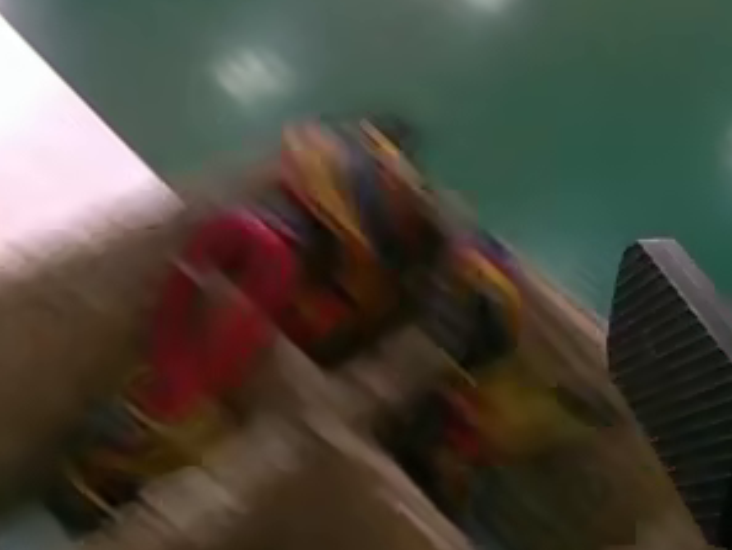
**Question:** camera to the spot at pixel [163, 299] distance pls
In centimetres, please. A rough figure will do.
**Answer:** 42 centimeters from the camera.

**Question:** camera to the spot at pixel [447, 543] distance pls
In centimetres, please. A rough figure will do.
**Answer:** 36 centimeters from the camera.

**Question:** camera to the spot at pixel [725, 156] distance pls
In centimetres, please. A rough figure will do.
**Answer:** 228 centimeters from the camera.

